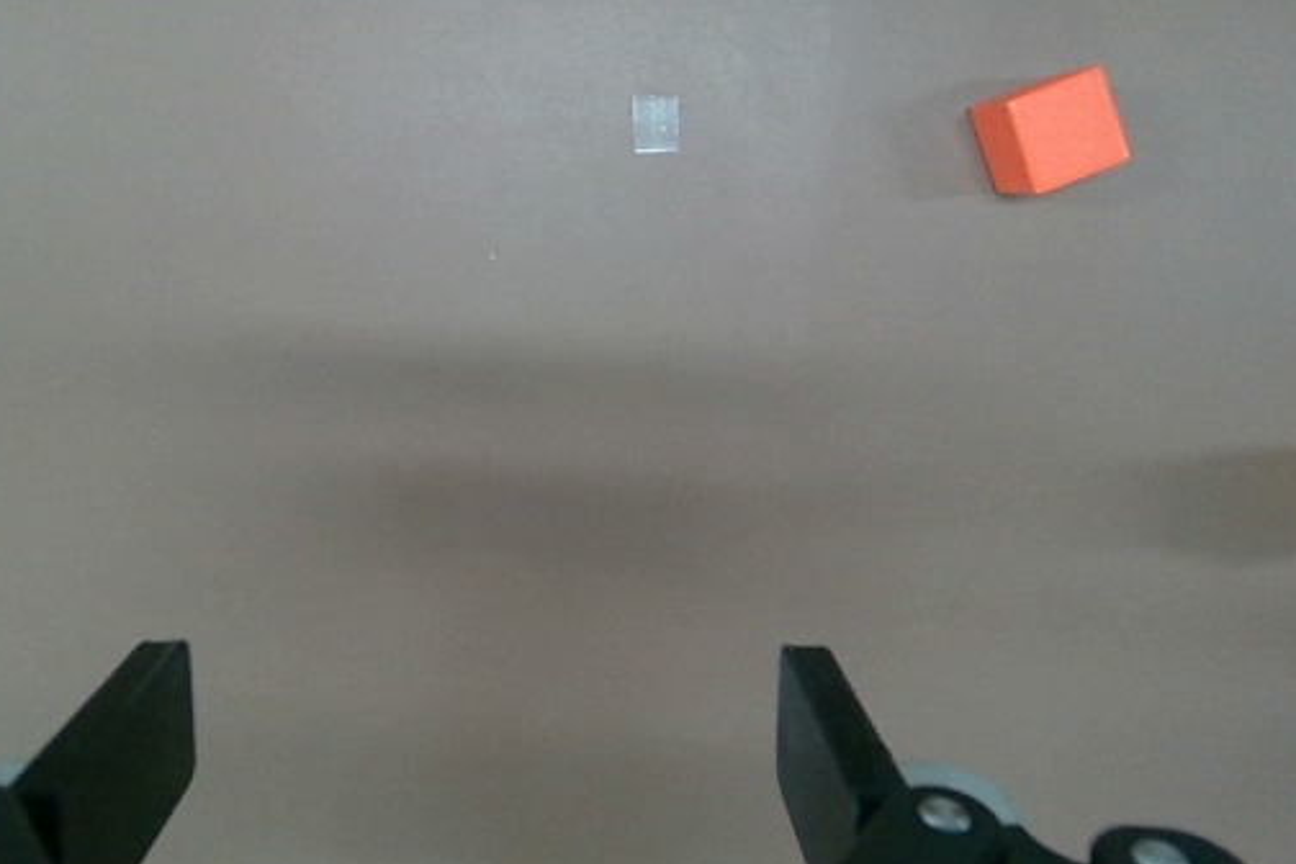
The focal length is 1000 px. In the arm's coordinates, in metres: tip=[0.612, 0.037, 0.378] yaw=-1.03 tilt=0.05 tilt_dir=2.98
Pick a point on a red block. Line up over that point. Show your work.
Red block: at (1053, 132)
Spot straight below the gripper: (556, 315)
Gap right in the picture ≈ 0.248 m
Gap up in the picture ≈ 0.092 m
Picture right, in the arm's axes = (cos(yaw), sin(yaw)) = (cos(-1.03), sin(-1.03)) = (0.515, -0.857)
Picture up, in the arm's axes = (-sin(yaw), cos(yaw)) = (0.857, 0.515)
Move = gap right × picture right + gap up × picture up = 0.248 × (0.515, -0.857) + 0.092 × (0.857, 0.515) = (0.207, -0.165) m
Target = tip + move = (0.612, 0.037) + (0.207, -0.165) = (0.819, -0.128) m
Length of the move = √(0.207² + (-0.165)²) = 0.265 m
Lined up to begin with (within 0.02 m)? 0.265 ≥ 0.02, so no
